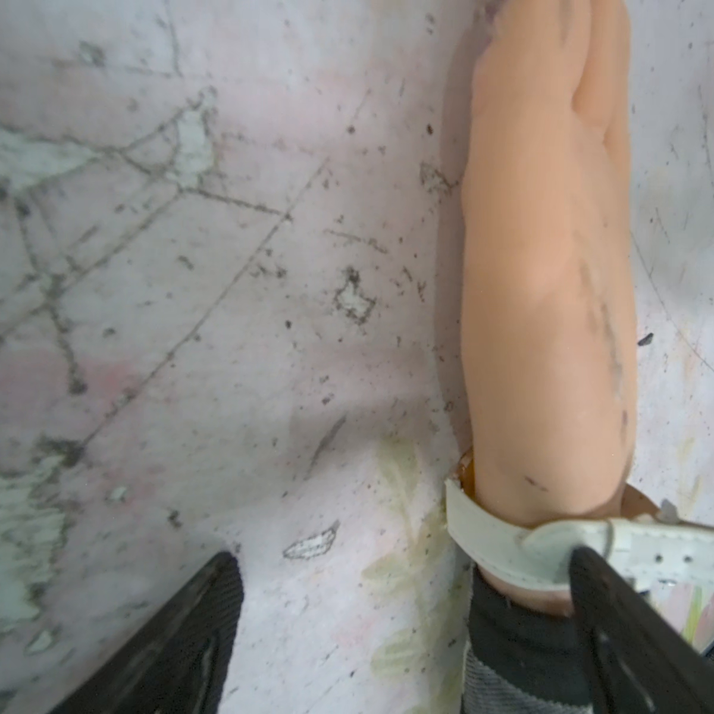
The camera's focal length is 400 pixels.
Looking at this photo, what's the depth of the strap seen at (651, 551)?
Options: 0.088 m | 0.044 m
0.088 m

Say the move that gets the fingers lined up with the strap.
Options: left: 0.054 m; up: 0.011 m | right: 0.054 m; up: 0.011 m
right: 0.054 m; up: 0.011 m

